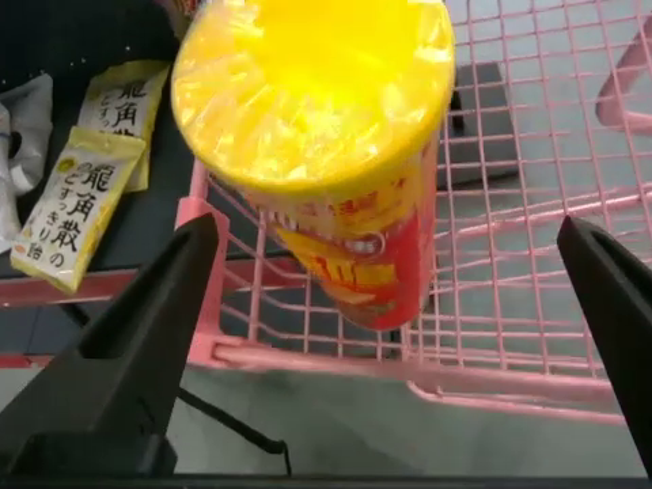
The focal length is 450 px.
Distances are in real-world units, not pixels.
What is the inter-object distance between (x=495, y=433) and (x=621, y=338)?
791mm

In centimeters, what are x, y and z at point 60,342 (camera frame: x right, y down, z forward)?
(-59.6, 22.2, 104.1)

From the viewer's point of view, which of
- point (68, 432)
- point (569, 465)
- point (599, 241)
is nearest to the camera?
point (68, 432)

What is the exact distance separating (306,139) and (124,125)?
21.19 inches

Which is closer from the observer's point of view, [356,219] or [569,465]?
[356,219]

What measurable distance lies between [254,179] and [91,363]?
0.150 ft

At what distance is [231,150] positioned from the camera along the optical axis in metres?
0.10

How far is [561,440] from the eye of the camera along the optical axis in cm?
74.0

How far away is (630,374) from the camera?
0.09 metres

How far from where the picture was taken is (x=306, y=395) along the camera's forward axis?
901mm

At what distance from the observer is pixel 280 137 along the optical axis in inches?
3.84

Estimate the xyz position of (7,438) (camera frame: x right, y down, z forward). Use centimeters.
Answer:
(-4.3, 2.6, 6.3)

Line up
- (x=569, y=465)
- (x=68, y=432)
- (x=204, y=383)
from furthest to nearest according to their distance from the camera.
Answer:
1. (x=204, y=383)
2. (x=569, y=465)
3. (x=68, y=432)

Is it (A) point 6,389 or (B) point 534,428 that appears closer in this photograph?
(B) point 534,428

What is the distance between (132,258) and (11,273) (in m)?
0.18

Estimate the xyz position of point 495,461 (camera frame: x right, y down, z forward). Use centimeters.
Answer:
(29.6, 37.9, 76.3)

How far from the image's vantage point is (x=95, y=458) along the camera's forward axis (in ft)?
0.21

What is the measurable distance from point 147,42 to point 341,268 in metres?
0.55

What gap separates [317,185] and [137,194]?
0.50m

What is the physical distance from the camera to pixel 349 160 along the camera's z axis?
9.4 cm

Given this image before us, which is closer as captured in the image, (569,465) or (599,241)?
(599,241)

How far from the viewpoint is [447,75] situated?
0.321 ft

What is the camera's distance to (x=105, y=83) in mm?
613
